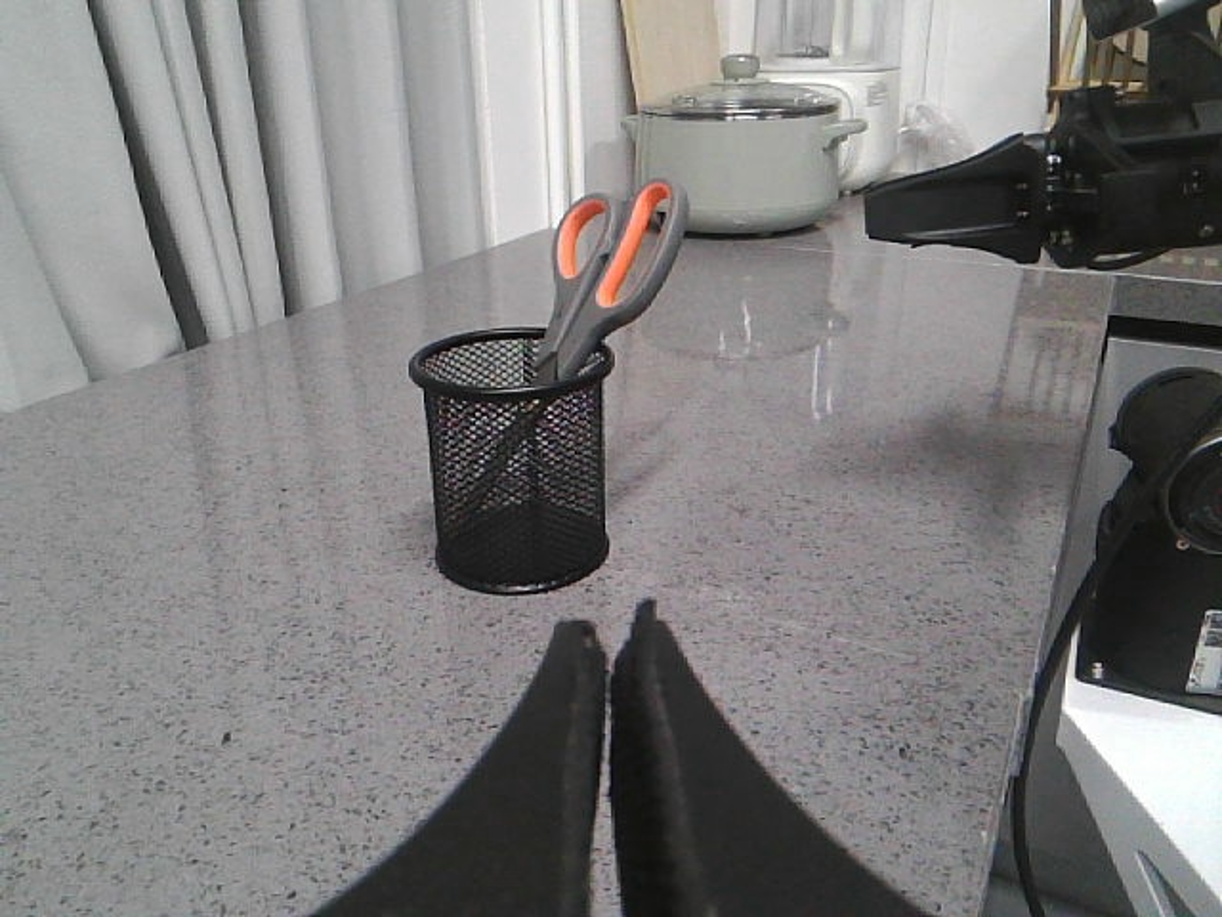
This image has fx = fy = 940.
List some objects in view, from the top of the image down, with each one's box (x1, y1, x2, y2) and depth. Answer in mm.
1. grey cooking pot: [624, 53, 867, 233]; 1033 mm
2. grey and orange scissors: [535, 180, 687, 384]; 419 mm
3. black mesh pen holder: [409, 329, 613, 594]; 394 mm

